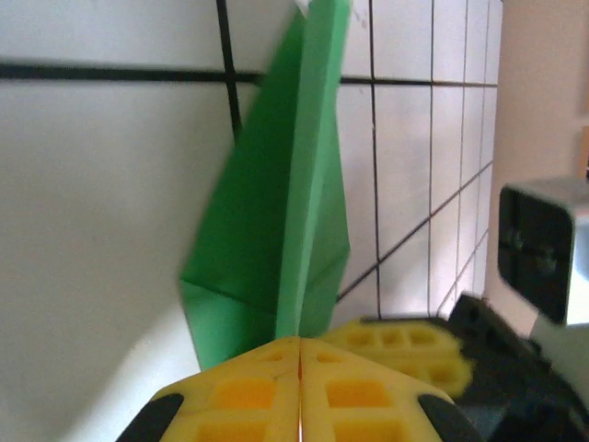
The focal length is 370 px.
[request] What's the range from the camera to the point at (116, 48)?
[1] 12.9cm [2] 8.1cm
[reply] [2]
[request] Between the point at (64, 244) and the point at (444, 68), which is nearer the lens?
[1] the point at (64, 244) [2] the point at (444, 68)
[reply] [1]
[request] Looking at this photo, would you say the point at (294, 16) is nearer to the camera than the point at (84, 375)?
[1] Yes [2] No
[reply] [2]
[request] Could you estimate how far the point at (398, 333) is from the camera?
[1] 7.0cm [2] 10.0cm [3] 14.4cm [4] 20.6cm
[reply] [3]
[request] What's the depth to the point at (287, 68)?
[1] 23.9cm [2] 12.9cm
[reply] [2]
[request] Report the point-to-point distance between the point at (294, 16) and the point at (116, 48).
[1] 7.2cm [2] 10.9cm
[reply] [1]
